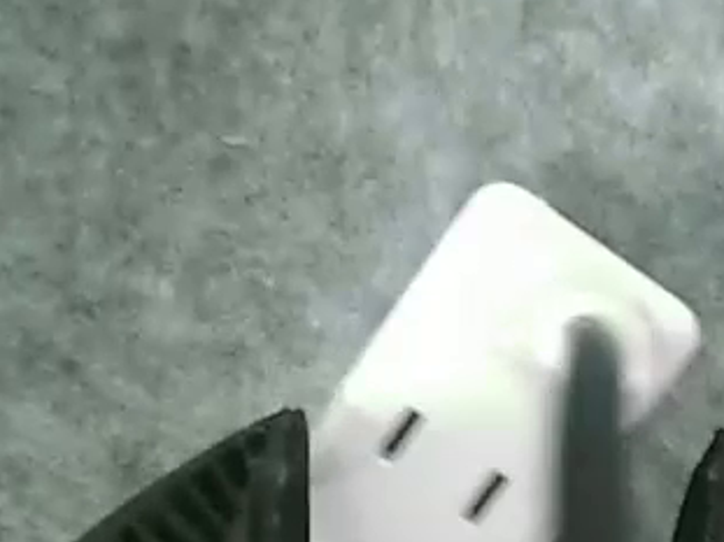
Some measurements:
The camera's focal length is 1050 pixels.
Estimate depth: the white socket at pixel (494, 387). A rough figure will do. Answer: 12cm.
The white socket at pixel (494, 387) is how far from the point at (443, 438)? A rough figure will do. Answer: 1cm.
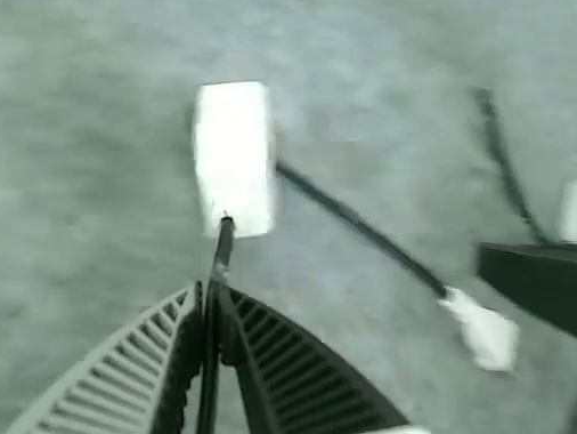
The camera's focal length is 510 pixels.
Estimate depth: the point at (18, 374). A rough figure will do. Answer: 14cm.
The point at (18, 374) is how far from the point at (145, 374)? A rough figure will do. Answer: 6cm.
